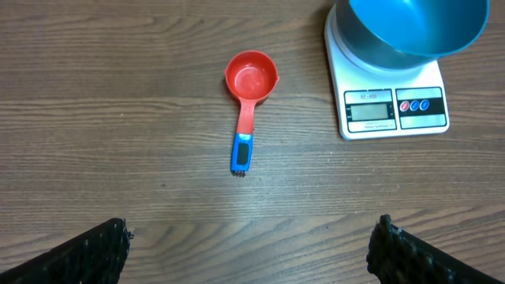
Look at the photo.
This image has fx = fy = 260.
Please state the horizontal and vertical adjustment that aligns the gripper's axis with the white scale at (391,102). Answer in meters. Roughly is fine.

right 0.18 m, down 0.03 m

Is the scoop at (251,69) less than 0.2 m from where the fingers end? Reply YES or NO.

NO

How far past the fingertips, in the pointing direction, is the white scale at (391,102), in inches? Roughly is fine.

10 in

